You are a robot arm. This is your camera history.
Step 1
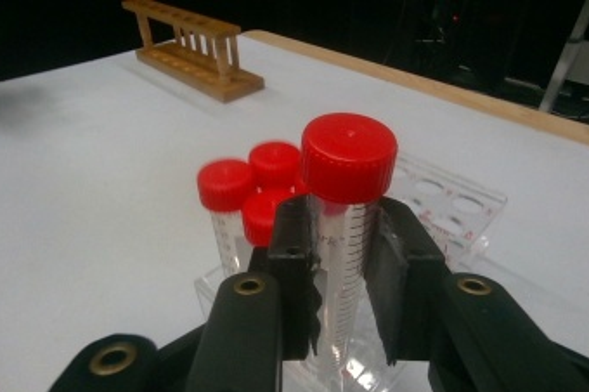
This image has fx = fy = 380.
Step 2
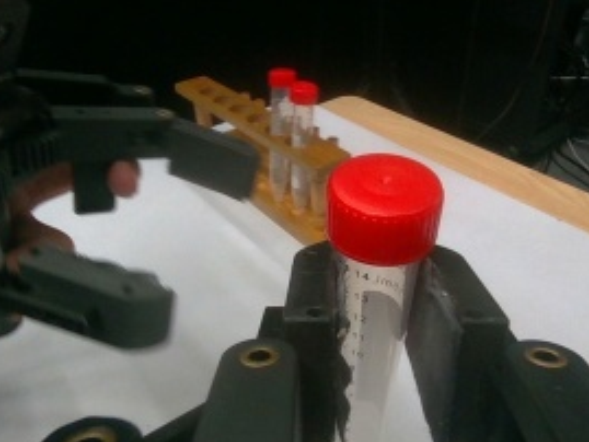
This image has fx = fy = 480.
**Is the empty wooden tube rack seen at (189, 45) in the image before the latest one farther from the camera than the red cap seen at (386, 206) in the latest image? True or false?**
true

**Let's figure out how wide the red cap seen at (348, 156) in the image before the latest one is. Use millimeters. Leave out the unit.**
19

